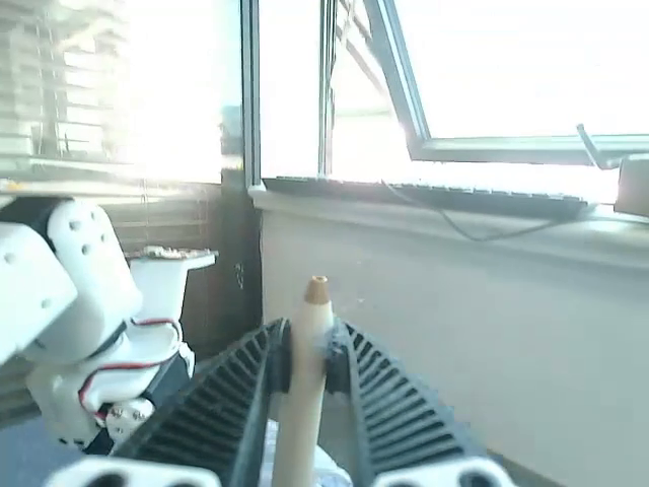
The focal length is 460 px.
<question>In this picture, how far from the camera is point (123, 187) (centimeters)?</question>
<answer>71.2 cm</answer>
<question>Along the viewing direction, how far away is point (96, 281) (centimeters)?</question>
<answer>21.4 cm</answer>
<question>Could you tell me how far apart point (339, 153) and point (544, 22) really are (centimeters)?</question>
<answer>45.4 cm</answer>
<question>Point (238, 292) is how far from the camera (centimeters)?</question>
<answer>85.5 cm</answer>
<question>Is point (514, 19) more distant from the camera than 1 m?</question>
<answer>no</answer>
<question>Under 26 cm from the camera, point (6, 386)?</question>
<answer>no</answer>
